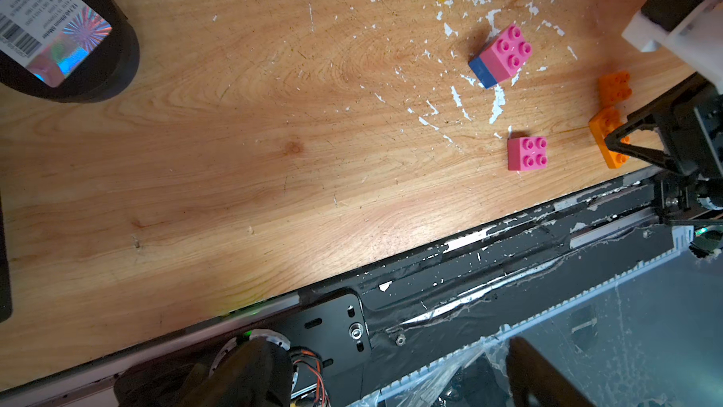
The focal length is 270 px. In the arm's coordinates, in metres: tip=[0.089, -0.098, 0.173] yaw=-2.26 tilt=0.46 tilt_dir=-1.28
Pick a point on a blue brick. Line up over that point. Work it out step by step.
Blue brick: at (478, 68)
Going straight down, the gripper lands at: (339, 241)
Offset right in the picture ~ 0.136 m
Offset up in the picture ~ 0.155 m
Picture right, in the arm's axes = (cos(yaw), sin(yaw)) = (cos(-2.26), sin(-2.26)) = (-0.636, -0.772)
Picture up, in the arm's axes = (-sin(yaw), cos(yaw)) = (0.772, -0.636)
Move = offset right * picture right + offset up * picture up = 0.136 * (-0.636, -0.772) + 0.155 * (0.772, -0.636) = (0.033, -0.204) m
Target = tip + move = (0.089, -0.098) + (0.033, -0.204) = (0.122, -0.302) m
Distance to move = sqrt(0.033**2 + (-0.204)**2) = 0.207 m
Lined up before moving (within 0.02 m)? 0.207 >= 0.02, so no
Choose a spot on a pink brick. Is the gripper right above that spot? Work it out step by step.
Pink brick: at (526, 149)
Going straight down, the gripper lands at: (339, 241)
Offset right in the picture ~ 0.187 m
Offset up in the picture ~ 0.081 m
Picture right, in the arm's axes = (cos(yaw), sin(yaw)) = (cos(-2.26), sin(-2.26)) = (-0.636, -0.772)
Picture up, in the arm's axes = (-sin(yaw), cos(yaw)) = (0.772, -0.636)
Move = offset right * picture right + offset up * picture up = 0.187 * (-0.636, -0.772) + 0.081 * (0.772, -0.636) = (-0.056, -0.196) m
Target = tip + move = (0.089, -0.098) + (-0.056, -0.196) = (0.033, -0.294) m
Distance to move = sqrt((-0.056)**2 + (-0.196)**2) = 0.204 m
Lined up (within 0.02 m)? 0.204 >= 0.02, so no
